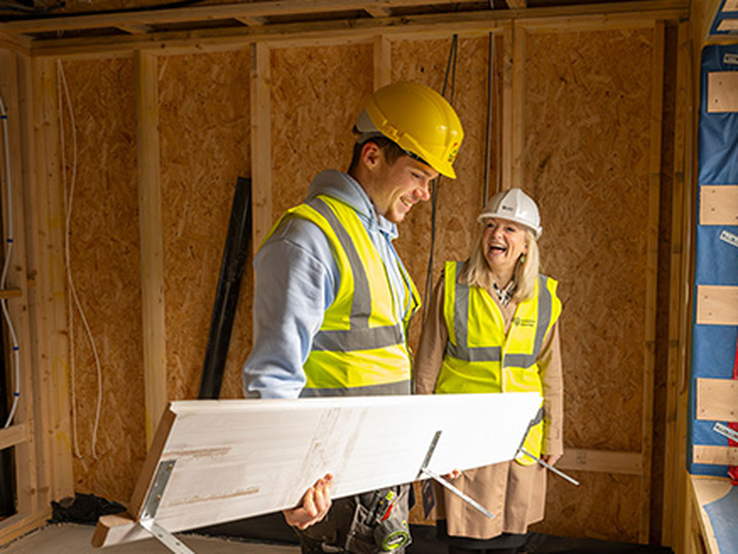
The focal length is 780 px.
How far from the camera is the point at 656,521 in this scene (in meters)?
3.56

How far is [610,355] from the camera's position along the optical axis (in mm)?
3575

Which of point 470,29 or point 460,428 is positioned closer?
point 460,428

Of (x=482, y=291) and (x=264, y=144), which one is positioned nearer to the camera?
(x=482, y=291)

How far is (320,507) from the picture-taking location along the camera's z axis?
1.55 meters

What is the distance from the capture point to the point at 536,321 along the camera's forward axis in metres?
2.90

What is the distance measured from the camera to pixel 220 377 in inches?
162

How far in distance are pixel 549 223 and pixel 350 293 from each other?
2055 mm

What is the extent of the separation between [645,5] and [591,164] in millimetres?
718

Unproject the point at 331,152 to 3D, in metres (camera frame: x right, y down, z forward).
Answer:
(-0.18, -0.62, 3.96)

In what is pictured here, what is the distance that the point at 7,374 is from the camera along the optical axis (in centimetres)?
435

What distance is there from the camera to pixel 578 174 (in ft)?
11.8

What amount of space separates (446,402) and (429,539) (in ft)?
7.63

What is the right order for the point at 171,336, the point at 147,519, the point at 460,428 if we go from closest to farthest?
the point at 147,519, the point at 460,428, the point at 171,336

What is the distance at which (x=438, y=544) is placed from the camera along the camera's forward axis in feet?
12.2

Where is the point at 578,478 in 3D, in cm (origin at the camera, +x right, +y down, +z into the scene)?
(101, 98, 366)

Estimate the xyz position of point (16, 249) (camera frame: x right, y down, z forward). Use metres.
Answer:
(-1.86, -0.14, 4.27)

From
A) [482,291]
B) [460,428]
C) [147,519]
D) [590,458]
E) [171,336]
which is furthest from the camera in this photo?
[171,336]

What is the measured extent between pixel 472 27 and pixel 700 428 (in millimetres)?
2059

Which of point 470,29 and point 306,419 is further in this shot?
point 470,29

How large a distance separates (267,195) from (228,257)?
0.38 metres

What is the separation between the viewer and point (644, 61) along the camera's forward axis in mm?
3479

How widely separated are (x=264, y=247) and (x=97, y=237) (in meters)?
2.94
